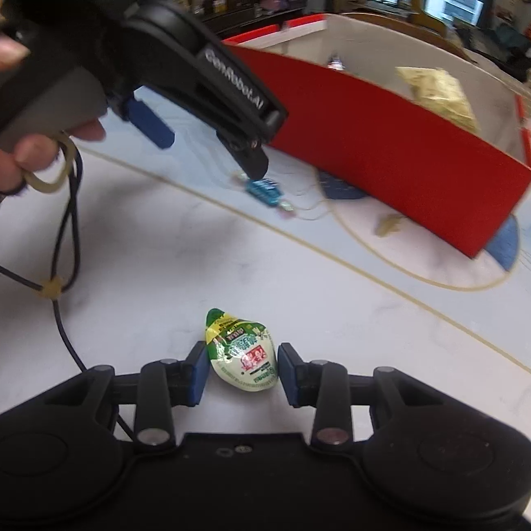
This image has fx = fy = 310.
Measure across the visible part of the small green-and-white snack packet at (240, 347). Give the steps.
Physical span ~ 3.6 cm
Edges: (239, 318), (243, 390)
Span in pixels = sqrt((243 - 239)**2 + (390 - 318)**2) = 72 px
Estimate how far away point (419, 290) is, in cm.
20.7
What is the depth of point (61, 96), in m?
0.105
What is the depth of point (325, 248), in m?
0.230
